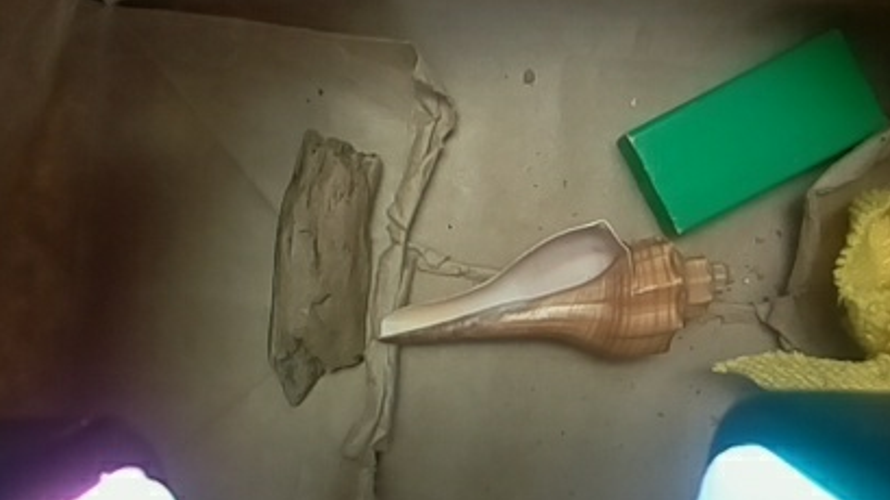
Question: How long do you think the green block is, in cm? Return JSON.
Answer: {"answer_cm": 6.3}

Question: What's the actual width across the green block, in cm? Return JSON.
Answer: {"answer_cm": 2.9}

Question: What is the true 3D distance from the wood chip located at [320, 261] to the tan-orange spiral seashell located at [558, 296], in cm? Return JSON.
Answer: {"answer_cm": 5.8}

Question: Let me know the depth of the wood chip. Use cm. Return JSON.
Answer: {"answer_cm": 17.8}

